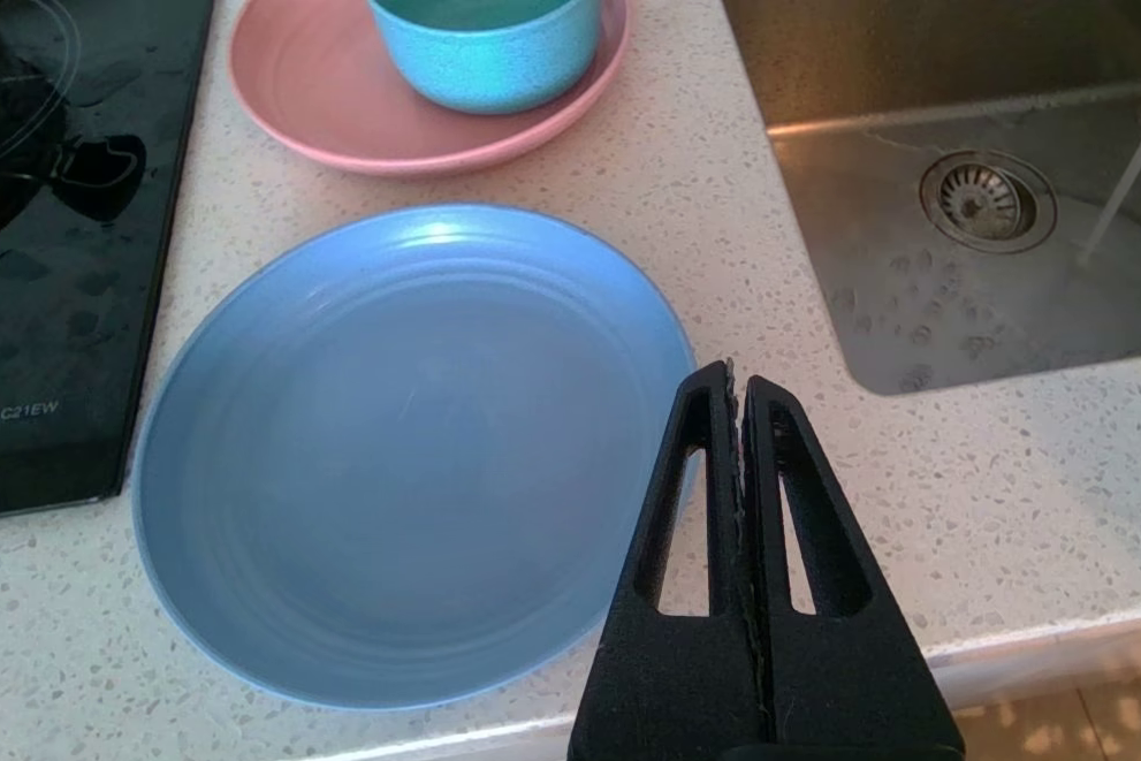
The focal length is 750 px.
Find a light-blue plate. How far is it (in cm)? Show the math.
Location: (412, 449)
Edges: (308, 702), (488, 204)
Span in the image = sqrt((488 - 308)^2 + (702 - 204)^2) = 530 px
True span: about 20.4 cm
Distance = focal length * true span / span in the image = 750 * 20.4 / 530 = 28.9 cm
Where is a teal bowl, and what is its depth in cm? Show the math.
Location: (484, 47)
Edges: (392, 57), (592, 57)
Span in the image = 592 - 392 = 200 px
True span: about 9.5 cm
Distance = focal length * true span / span in the image = 750 * 9.5 / 200 = 35.6 cm
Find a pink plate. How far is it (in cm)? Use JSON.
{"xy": [321, 91], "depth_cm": 38.7}
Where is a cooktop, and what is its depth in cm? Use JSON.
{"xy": [21, 229], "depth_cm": 34.6}
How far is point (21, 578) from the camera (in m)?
0.277
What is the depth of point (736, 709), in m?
0.075
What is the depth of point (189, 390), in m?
0.289
